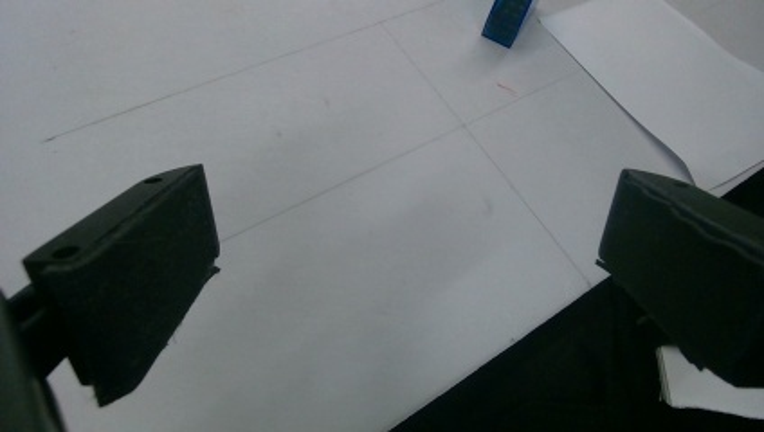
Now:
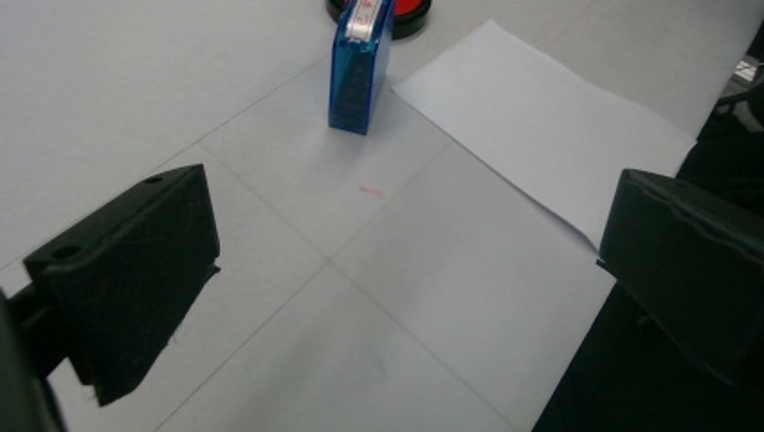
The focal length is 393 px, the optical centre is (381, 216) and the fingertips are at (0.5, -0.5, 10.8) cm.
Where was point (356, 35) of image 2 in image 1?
out of view
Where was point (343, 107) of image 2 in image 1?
[496, 24]
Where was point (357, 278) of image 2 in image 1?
[482, 142]
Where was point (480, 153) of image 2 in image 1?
[604, 83]
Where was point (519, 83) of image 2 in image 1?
[656, 39]
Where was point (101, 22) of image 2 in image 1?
out of view
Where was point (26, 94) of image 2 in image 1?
out of view
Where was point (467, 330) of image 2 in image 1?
[561, 201]
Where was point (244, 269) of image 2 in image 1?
[399, 114]
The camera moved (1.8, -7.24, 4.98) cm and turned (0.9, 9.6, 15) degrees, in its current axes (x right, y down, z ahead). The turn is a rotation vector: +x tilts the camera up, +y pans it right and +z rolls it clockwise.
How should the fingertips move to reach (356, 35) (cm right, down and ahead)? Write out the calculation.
Same point in image 1: out of view, so can't triangulate
Depth by eye ≈ 16.5 cm
Right of the camera = (x - centre x) * depth / focal length = (356 - 381) * 16.5 / 393 = -1.0 cm
Down from the camera = (y - centre y) * depth / focal length = (35 - 216) * 16.5 / 393 = -7.6 cm
From the fingertips = (right, down, depth) - fingertips = (-1.0, -7.6, 16.5) - (0.5, -0.5, 10.8) = (-1.5, -7.1, 5.7) cm
Is that point where the fingertips would close? no
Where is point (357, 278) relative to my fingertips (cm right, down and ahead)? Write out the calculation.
Same point in image 1: (482, 142)
Lens distortion: small
Corrected for the turn = (482, 142) rotated by (-0.9, -9.6, -15) degrees = (394, 135)
Disparity in y = 135 - 278 = -143 px
Pixels from centre = 135 - 216 = -81 px
Depth = (focal length * move down - pixels from centre * move ahead) / disparity = (393 * (-7.24) - (-81) * 4.98) / (-143) = (-2845.32 - (-403.38)) / (-143) = -2441.94 / (-143) = 17.1 cm
Right of the camera = (x - centre x) * depth / focal length = (357 - 381) * 17.1 / 393 = -1.0 cm
Down from the camera = (y - centre y) * depth / focal length = (278 - 216) * 17.1 / 393 = 2.7 cm
From the fingertips = (right, down, depth) - fingertips = (-1.0, 2.7, 17.1) - (0.5, -0.5, 10.8) = (-1.5, 3.2, 6.3) cm
Is that point where the fingertips would close? no
